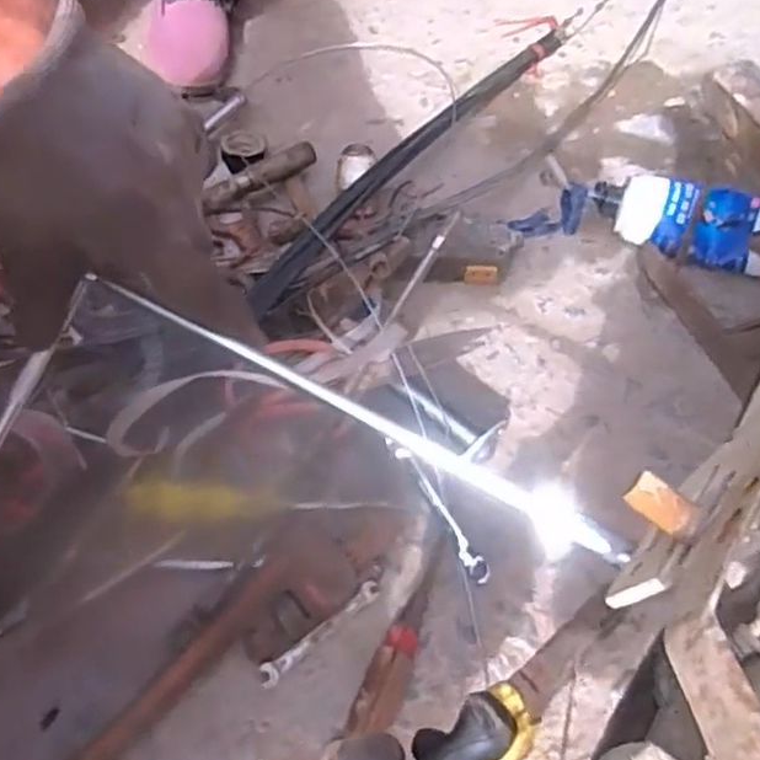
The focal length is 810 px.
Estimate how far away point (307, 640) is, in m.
0.56
